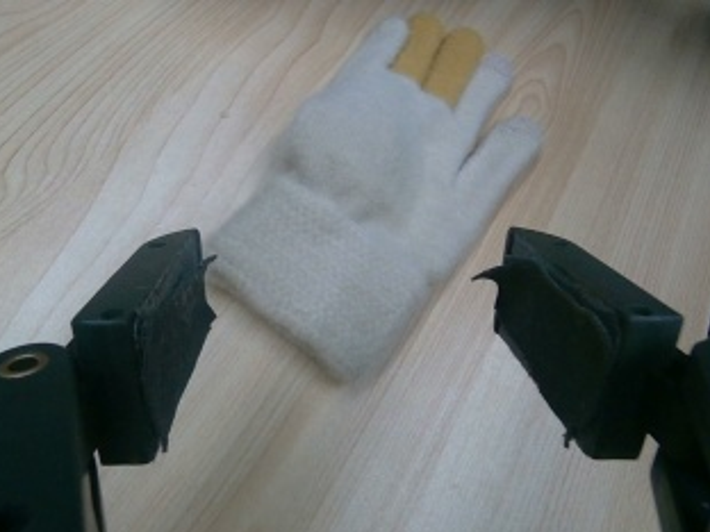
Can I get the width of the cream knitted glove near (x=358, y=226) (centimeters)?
To grasp the cream knitted glove near (x=358, y=226), the gripper must open about 9.0 cm.
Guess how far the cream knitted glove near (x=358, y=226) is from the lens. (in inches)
Measured from the camera, the cream knitted glove near (x=358, y=226) is 7.6 in away.
